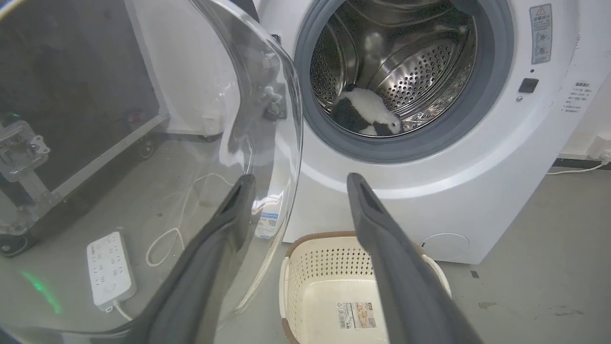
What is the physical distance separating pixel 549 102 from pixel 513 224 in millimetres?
553

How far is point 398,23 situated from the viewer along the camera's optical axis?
0.629m

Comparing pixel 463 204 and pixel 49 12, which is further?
pixel 49 12

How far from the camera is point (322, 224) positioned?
592 millimetres

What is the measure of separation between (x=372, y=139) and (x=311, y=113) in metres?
0.173

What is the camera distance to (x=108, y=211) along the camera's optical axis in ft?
2.774

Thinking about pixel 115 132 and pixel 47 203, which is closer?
pixel 47 203

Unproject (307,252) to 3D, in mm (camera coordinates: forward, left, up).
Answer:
(545, -11, -200)

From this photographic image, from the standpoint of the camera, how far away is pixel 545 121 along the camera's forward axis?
1.173 feet

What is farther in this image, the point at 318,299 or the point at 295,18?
the point at 318,299

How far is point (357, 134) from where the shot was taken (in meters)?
0.547

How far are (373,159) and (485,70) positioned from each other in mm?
238

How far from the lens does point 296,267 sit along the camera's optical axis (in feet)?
1.768

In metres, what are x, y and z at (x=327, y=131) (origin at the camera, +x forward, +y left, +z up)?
(0.460, -0.049, 0.070)

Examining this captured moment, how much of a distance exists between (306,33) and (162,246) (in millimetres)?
721

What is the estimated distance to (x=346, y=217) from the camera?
22.14 inches

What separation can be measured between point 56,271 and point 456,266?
1.141 m

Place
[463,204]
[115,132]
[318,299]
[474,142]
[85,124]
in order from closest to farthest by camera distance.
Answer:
[474,142]
[463,204]
[318,299]
[85,124]
[115,132]

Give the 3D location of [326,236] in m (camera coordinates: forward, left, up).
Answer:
(0.538, -0.054, -0.162)

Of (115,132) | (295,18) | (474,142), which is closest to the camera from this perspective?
(295,18)

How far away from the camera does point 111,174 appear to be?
1.051 m

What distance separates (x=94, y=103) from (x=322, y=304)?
972 mm

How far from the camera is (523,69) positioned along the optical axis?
1.114 ft
